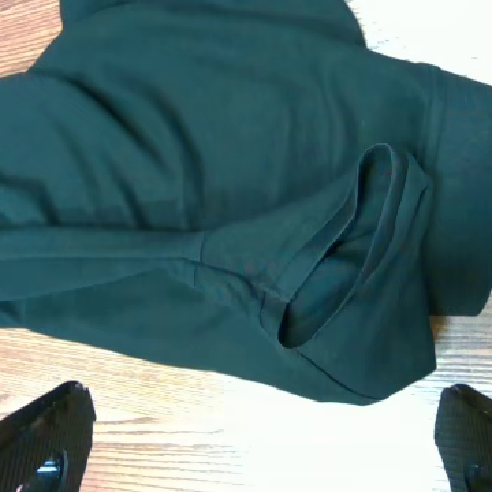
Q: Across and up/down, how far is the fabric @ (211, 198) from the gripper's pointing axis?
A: It's 0.041 m to the left and 0.036 m down in the gripper's frame.
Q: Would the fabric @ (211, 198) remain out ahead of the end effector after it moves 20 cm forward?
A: Yes.
